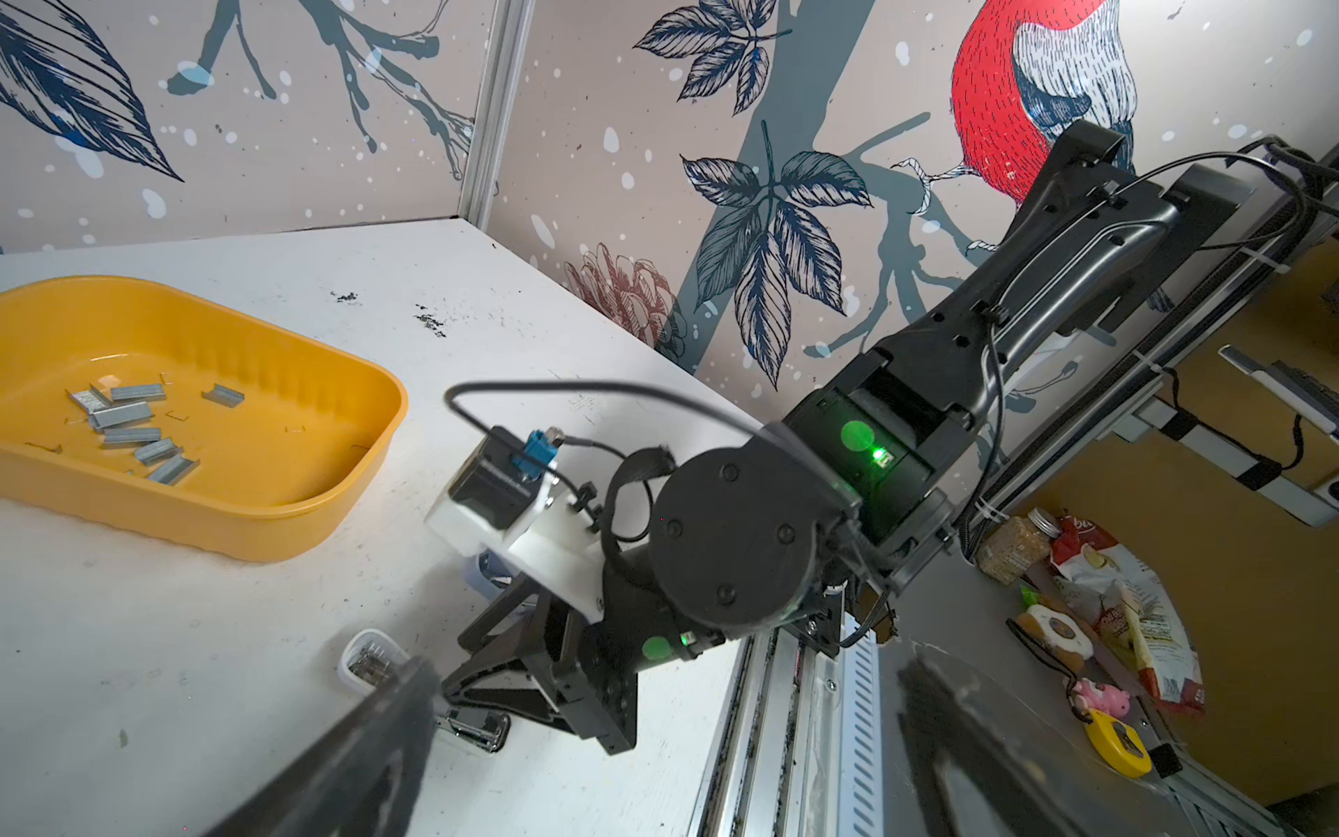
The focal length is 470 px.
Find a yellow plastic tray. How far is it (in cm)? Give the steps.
Pixel: (290, 455)
Edges: (154, 536), (216, 304)
Size in pixels = √((216 − 154)² + (536 − 304)²) = 240 px
Physical size ≈ 17.8 cm
Depth = focal length × physical size / size in pixels = 470 × 17.8 / 240 = 34.9 cm
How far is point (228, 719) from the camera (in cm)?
25.5
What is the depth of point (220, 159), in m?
0.53
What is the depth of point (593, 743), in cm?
32.5
